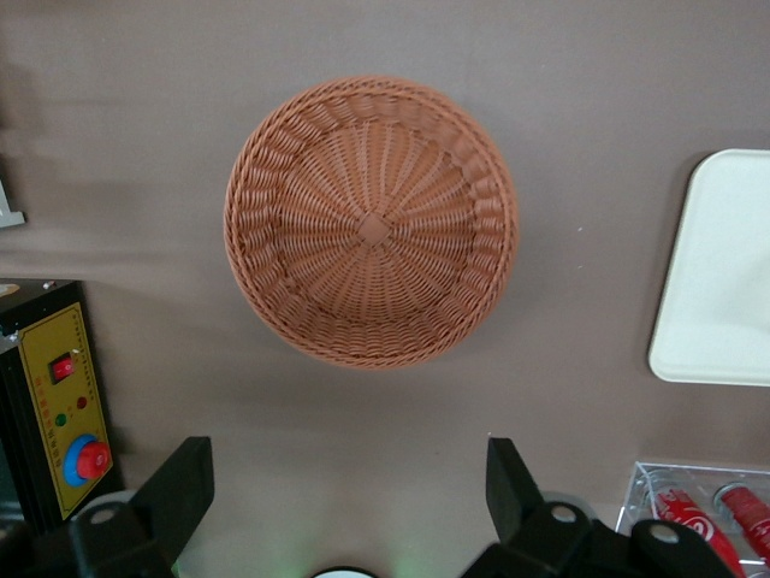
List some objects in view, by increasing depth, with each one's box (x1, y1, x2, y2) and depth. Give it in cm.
1. round wicker basket: [224, 77, 519, 368], 50.1 cm
2. white plastic tray: [650, 149, 770, 387], 53.6 cm
3. clear plastic bin: [616, 462, 770, 578], 60.5 cm

